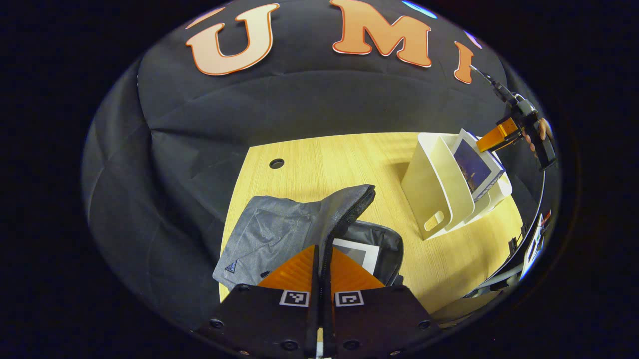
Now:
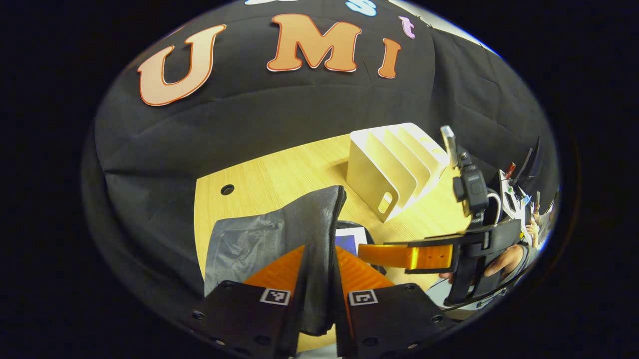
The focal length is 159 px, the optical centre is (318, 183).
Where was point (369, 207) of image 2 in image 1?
[415, 220]
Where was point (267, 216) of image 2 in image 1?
[305, 206]
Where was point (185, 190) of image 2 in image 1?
[236, 155]
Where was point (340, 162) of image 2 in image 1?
[400, 161]
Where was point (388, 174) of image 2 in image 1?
[448, 191]
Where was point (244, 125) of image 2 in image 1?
[306, 103]
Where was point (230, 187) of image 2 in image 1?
[280, 162]
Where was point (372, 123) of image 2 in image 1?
[442, 127]
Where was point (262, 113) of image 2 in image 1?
[328, 94]
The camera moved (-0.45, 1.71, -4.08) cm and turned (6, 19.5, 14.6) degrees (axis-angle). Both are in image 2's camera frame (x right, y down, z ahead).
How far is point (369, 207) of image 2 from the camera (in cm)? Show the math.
In image 1: (415, 220)
Lens distortion: too large to triangulate
Depth by eye ≈ 48.6 cm
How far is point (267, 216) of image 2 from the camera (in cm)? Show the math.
In image 1: (305, 206)
Lens distortion: too large to triangulate
Depth by eye ≈ 41.8 cm
